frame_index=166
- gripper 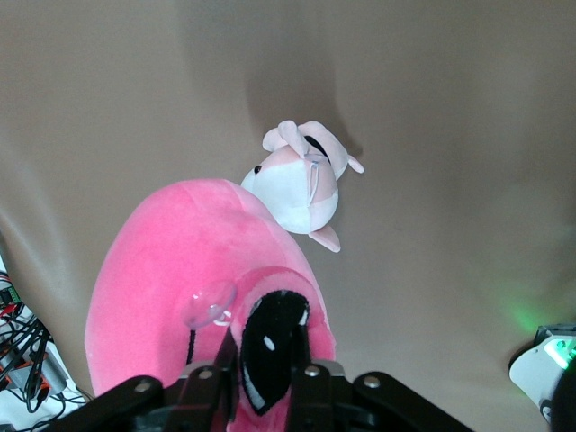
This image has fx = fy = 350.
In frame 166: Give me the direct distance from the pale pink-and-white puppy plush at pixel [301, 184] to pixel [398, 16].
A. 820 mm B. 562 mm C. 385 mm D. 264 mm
D
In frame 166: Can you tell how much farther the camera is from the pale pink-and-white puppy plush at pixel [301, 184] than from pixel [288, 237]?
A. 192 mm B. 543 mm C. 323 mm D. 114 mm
A
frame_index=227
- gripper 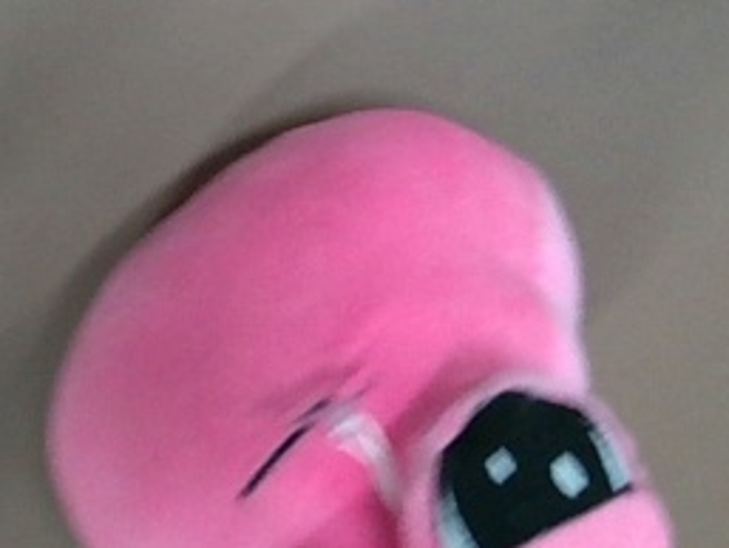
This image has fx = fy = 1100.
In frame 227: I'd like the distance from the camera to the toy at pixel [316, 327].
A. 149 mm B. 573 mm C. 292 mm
C
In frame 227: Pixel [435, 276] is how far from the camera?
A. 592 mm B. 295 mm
B
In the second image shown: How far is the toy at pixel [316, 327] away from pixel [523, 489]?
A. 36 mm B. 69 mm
B
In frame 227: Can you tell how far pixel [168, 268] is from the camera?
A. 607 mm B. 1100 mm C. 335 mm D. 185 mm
C
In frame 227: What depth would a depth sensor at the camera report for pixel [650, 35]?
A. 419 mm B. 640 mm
A
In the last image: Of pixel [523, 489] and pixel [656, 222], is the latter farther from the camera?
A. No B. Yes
B
